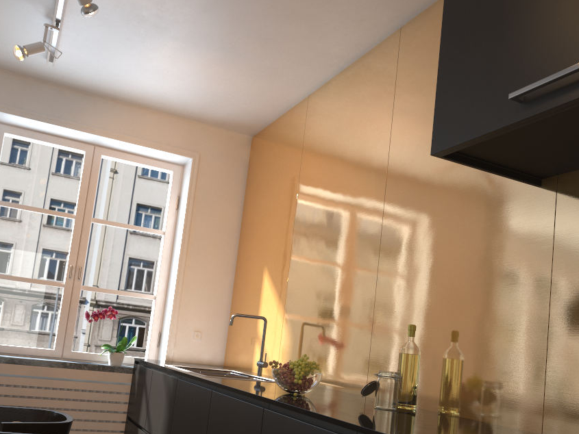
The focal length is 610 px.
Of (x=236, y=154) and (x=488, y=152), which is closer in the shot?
(x=488, y=152)

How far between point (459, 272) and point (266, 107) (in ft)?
8.08

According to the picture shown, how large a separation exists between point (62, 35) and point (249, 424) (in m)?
2.71

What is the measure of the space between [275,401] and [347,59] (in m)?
2.25

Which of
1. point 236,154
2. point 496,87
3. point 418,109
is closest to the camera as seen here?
point 496,87

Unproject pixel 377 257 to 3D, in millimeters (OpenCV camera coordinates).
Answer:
(439, 202, 2994)

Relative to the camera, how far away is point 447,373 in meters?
2.35

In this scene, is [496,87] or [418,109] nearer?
[496,87]

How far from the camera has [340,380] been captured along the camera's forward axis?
3077mm

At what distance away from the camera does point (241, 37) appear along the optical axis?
3.56 metres

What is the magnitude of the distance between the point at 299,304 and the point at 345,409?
5.55 feet

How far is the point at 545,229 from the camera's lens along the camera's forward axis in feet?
6.76

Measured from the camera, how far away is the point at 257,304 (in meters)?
4.33

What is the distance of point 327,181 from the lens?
3.69 metres

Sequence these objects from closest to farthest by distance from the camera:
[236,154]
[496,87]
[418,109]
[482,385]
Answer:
[496,87] → [482,385] → [418,109] → [236,154]

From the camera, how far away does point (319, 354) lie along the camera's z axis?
3342 millimetres

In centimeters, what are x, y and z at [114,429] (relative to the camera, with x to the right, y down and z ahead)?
(-128, 155, 433)

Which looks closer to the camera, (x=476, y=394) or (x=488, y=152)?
(x=488, y=152)

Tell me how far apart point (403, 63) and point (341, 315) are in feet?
4.38

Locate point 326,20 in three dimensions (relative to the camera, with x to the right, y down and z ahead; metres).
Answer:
(0.19, -1.02, 3.28)

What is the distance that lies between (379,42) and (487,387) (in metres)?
2.04

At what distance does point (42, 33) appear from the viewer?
150 inches

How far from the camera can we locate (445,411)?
2.31 m
